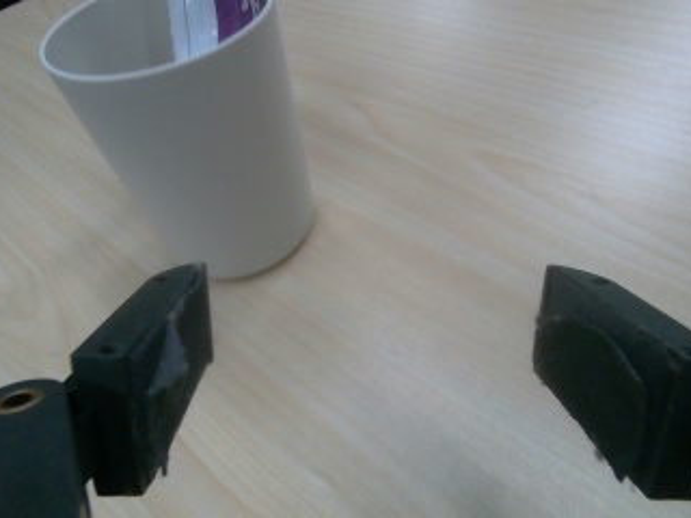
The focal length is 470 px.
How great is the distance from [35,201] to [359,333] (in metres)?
0.21

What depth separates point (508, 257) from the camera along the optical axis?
0.619 feet

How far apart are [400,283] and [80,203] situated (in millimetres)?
183

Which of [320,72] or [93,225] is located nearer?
[93,225]

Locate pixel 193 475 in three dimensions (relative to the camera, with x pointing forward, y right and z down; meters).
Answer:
(0.151, -0.050, 0.071)

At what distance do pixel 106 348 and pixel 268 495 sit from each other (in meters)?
0.10

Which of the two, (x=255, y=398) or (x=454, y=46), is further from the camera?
(x=454, y=46)

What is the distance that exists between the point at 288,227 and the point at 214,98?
67 mm

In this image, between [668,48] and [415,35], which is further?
[415,35]

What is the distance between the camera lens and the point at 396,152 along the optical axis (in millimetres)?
239

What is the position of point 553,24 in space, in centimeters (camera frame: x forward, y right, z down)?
(29.8, 13.1, -14.8)

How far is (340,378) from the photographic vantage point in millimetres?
166

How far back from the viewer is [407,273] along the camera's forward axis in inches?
7.51

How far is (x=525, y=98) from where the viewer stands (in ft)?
0.83

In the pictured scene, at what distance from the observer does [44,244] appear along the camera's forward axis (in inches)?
9.26

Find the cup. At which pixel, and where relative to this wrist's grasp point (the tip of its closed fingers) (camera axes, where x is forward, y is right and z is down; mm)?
(186,141), offset (28, -53, -42)

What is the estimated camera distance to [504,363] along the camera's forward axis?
161 mm

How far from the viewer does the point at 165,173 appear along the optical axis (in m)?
0.15
